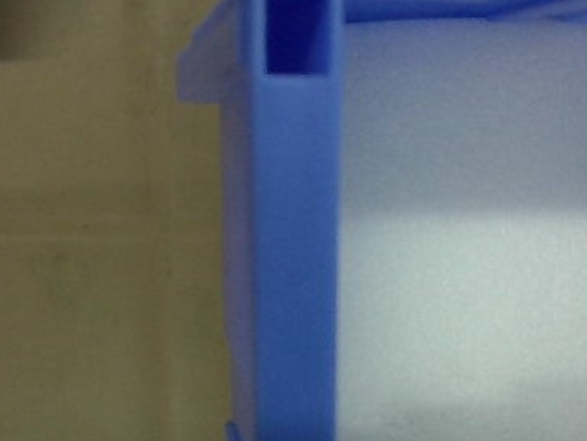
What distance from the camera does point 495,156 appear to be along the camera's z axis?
0.320 m

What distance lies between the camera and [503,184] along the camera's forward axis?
1.059ft

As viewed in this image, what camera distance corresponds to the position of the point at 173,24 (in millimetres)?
331

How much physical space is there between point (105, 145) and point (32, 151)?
0.109 ft

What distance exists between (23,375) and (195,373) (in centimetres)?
8.4

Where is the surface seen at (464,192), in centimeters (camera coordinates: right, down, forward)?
(7.3, -1.2, 32.1)

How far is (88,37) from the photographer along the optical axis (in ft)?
1.071

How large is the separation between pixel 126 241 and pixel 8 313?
0.066 metres

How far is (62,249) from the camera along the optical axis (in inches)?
13.36

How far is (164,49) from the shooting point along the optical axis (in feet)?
1.088

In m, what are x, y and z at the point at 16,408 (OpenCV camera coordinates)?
(-0.136, 0.093, 0.348)

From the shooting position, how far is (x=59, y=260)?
0.340 meters

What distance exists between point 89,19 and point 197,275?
125mm

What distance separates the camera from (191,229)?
0.346 meters

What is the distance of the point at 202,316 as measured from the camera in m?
0.353

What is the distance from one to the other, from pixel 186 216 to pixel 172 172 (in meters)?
0.022

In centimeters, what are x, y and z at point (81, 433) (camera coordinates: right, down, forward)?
(-10.6, 10.7, 35.5)

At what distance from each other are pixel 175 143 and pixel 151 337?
0.310 ft
